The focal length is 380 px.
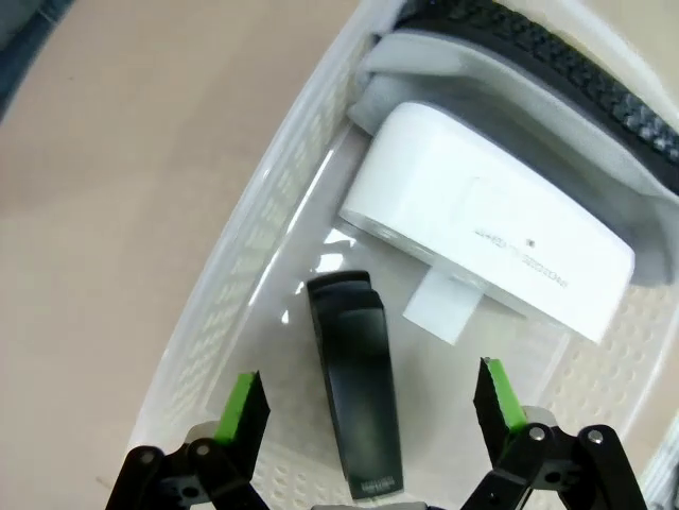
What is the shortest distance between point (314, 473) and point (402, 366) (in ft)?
0.28

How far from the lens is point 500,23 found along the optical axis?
10.6 cm

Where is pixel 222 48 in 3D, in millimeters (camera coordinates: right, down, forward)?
(-68, -123, 193)

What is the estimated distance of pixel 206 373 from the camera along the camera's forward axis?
0.20 meters

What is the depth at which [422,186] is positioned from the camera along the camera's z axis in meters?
0.13

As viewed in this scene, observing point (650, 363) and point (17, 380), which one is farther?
point (17, 380)

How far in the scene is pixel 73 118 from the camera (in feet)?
0.61

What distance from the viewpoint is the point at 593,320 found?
14.0 centimetres

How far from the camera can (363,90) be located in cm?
14.7

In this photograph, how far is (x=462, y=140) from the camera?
129mm

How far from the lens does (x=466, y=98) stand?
0.424 ft

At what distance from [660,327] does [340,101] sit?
201 millimetres

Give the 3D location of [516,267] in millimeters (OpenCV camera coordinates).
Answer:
(66, 2, 134)

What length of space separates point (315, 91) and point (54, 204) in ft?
0.59

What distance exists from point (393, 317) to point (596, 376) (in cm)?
12.7

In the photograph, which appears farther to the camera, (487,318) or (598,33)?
(487,318)

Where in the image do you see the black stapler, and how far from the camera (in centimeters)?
(358, 398), 16.6 centimeters
